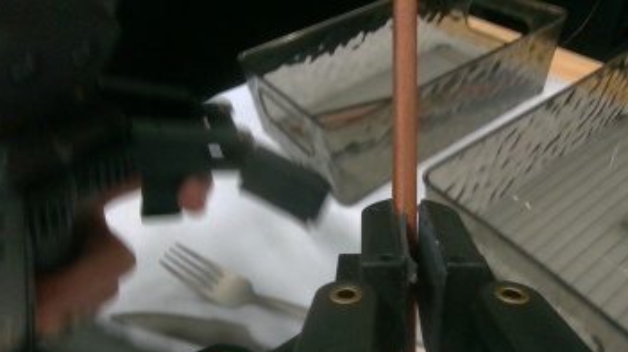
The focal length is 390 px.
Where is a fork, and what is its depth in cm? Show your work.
Pixel: (213, 281)
Endpoints: (224, 305), (239, 275)
Apparent size = √((239 - 224)² + (305 - 275)²) = 34 px
True size ≈ 2.3 cm
Distance = focal length × true size / apparent size = 390 × 2.3 / 34 = 26.4 cm
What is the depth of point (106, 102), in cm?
14.3
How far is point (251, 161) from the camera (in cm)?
16.4
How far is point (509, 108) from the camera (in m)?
0.371
